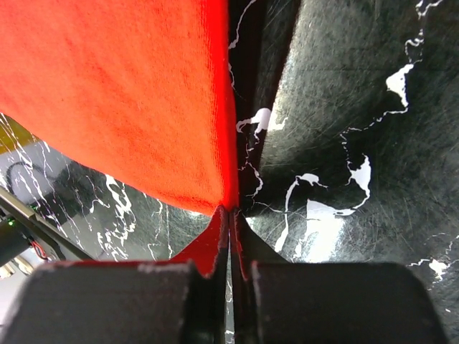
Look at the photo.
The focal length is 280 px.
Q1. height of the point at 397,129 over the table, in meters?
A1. 0.000 metres.

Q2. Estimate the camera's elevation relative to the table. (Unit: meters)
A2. 0.092 metres.

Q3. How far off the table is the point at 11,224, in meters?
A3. 0.021 metres.

